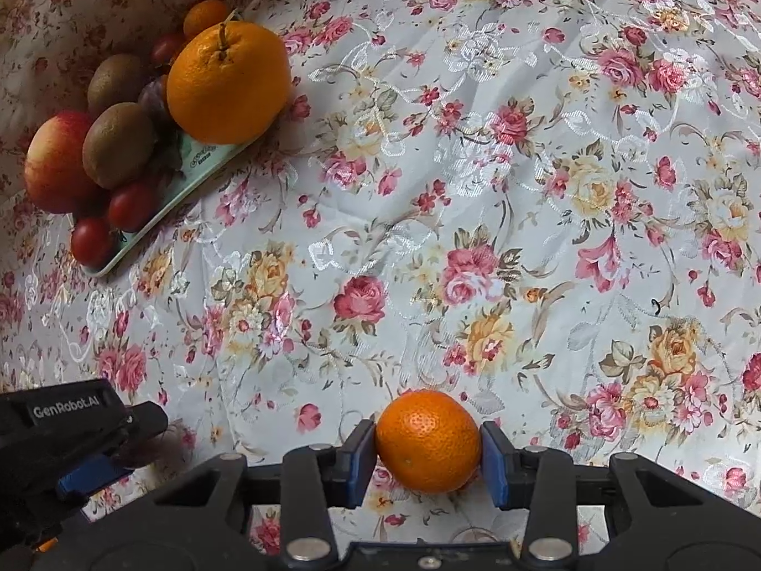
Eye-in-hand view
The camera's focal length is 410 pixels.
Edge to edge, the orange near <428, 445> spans 37 mm.
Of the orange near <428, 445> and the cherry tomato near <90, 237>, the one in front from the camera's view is the orange.
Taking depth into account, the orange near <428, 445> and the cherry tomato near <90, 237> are 247 mm apart.
